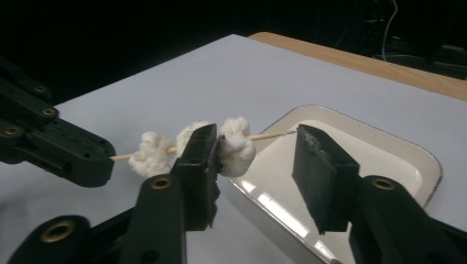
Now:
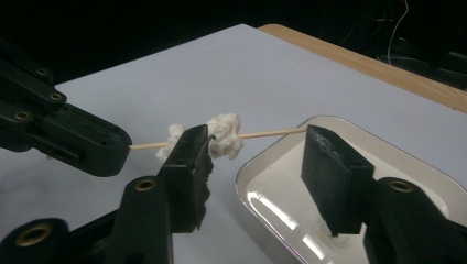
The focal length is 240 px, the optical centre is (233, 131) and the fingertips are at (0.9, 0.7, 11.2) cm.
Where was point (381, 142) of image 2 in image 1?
[363, 125]
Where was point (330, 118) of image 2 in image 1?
[313, 107]
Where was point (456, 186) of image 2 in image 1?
[432, 159]
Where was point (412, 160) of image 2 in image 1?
[396, 140]
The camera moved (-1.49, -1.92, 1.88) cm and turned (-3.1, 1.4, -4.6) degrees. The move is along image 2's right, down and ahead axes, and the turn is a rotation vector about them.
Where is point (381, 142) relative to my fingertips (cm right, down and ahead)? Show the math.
In image 1: (363, 125)
Lens distortion: small
Without the rotation = (363, 125) rotated by (3.1, -1.4, 4.6) degrees = (356, 122)
Shift in x = 356 - 381 = -25 px
Pixels from centre = 356 - 233 = 123 px
Depth = (focal length * move right - pixels from centre * move ahead) / shift = (240 * (-1.49) - 123 * 1.88) / (-25) = (-357.6 - 231.24) / (-25) = -588.84 / (-25) = 23.6 cm
Right of the camera = (x - centre x) * depth / focal length = (381 - 233) * 23.6 / 240 = 14.6 cm
Down from the camera = (y - centre y) * depth / focal length = (142 - 131) * 23.6 / 240 = 1.1 cm
From the fingertips = (right, down, depth) - fingertips = (14.6, 1.1, 23.6) - (0.9, 0.7, 11.2) = (13.7, 0.4, 12.4) cm
Is that point where the fingertips would close? no
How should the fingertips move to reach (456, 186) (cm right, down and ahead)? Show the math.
In image 1: (432, 159)
Lens distortion: small
Without the rotation = (432, 159) rotated by (3.1, -1.4, 4.6) degrees = (419, 161)
Shift in x = 419 - 456 = -37 px
Pixels from centre = 419 - 233 = 186 px
Depth = (focal length * move right - pixels from centre * move ahead) / shift = (240 * (-1.49) - 186 * 1.88) / (-37) = (-357.6 - 349.68) / (-37) = -707.28 / (-37) = 19.1 cm
Right of the camera: about 17.9 cm
Down from the camera: about 4.4 cm
From the fingertips = (right, down, depth) - fingertips = (17.9, 4.4, 19.1) - (0.9, 0.7, 11.2) = (17.0, 3.7, 7.9) cm
Is that point where the fingertips would close? no
